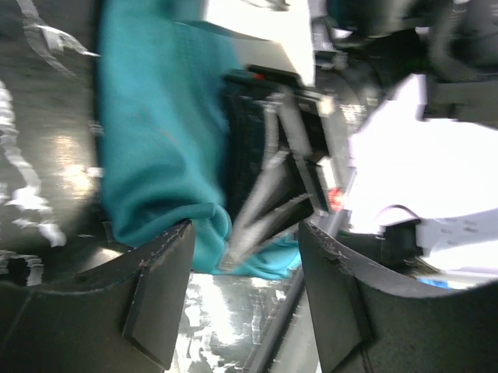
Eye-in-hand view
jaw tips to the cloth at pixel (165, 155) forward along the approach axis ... 1.2in
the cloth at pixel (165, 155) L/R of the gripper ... left
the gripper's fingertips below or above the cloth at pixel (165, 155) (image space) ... below
